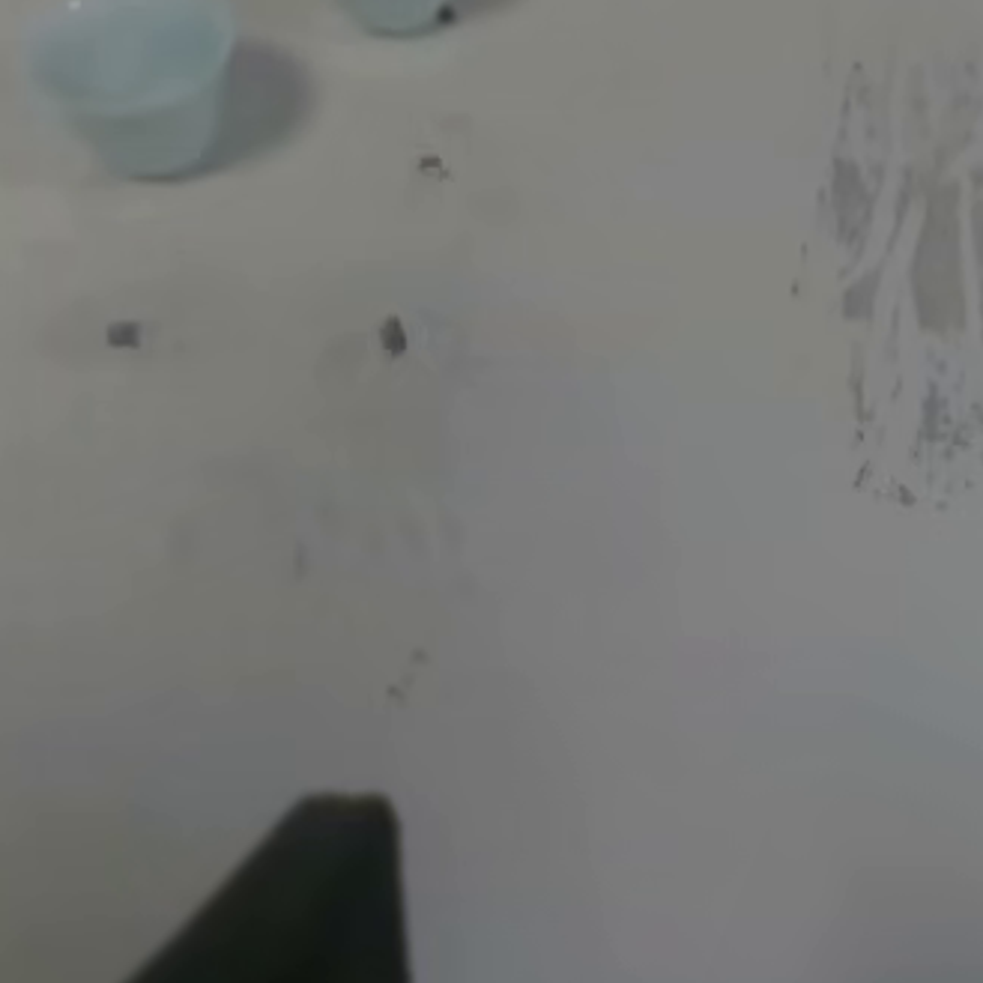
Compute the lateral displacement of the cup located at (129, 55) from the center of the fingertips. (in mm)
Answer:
left by 155 millimeters
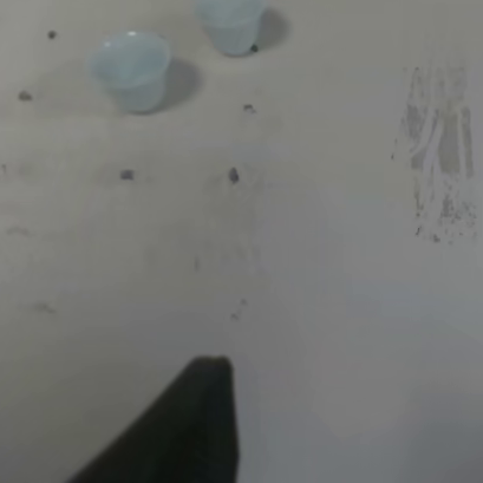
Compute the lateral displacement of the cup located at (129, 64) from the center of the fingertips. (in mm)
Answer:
left by 155 millimeters
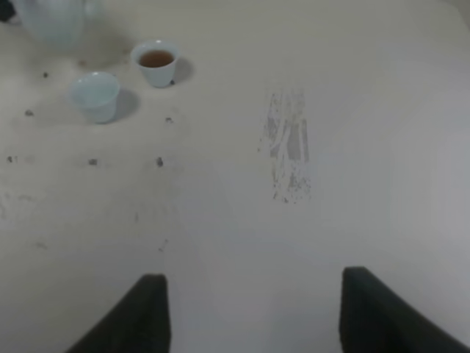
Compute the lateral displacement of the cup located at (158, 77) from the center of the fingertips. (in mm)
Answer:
left by 92 millimeters
